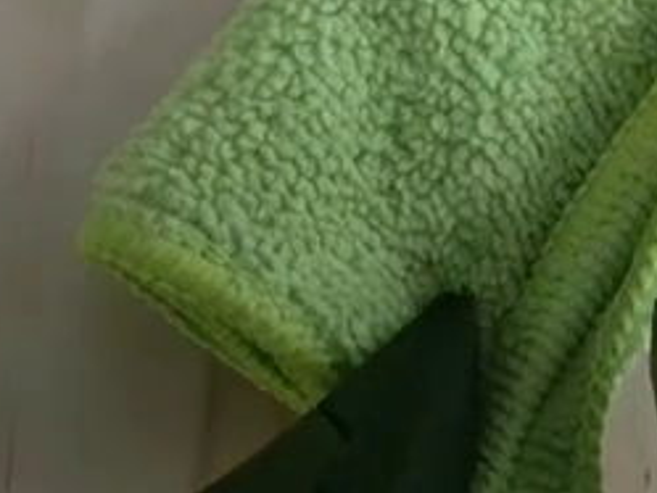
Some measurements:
- From the camera, how far is the spot at pixel column 579, row 338? Report lengths in inches. Format: JSON
- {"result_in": 4.0}
- Distance of the spot at pixel column 449, row 167 from the lens? Report lengths in inches. Format: JSON
- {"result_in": 3.9}
- Tell me the distance from the viewpoint to the spot at pixel column 383, row 241. Report lengths in inches. Format: JSON
- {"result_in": 3.9}
- If I'm looking through this camera, how far away is the spot at pixel column 621, row 117? Report lengths in inches. Format: JSON
- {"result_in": 4.1}
- In three-dimensional space, how far apart are the spot at pixel column 383, row 241 and the spot at pixel column 449, row 167? Report lengths in inches. Format: JSON
- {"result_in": 0.5}
- What is the distance between the camera and the spot at pixel column 294, row 378? Report lengths in inches. Format: JSON
- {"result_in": 3.8}
- how far away is the spot at pixel column 172, row 489 from the camera in this shot
Report lengths in inches. Format: JSON
- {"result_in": 4.0}
- depth from camera for the spot at pixel column 228, row 119
Report lengths in inches. Format: JSON
- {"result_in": 3.7}
